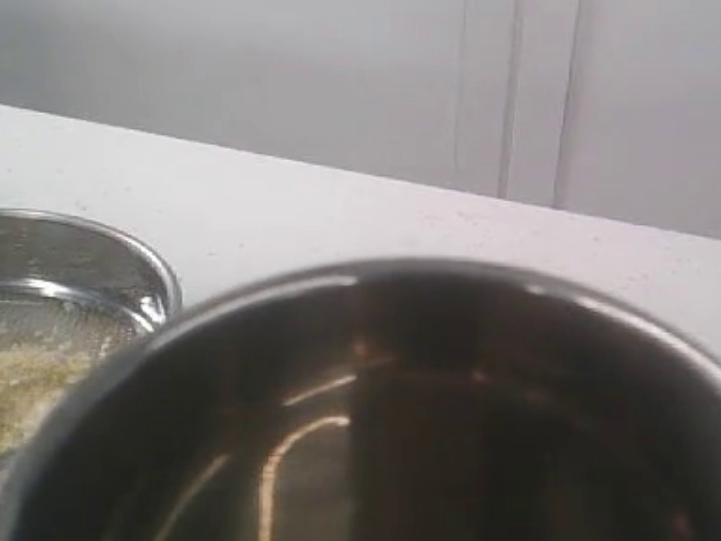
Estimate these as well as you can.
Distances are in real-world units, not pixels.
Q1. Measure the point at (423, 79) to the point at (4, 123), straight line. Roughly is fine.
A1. Approximately 22 inches.

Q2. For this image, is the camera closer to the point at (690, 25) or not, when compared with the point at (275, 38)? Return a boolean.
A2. True

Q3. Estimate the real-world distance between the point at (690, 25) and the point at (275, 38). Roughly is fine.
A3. Approximately 20 inches.

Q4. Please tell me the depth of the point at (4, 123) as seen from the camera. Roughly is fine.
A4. Approximately 29 inches.

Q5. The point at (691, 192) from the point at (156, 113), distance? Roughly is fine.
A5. Approximately 29 inches.

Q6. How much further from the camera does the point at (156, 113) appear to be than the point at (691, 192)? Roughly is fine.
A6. Approximately 9 inches.

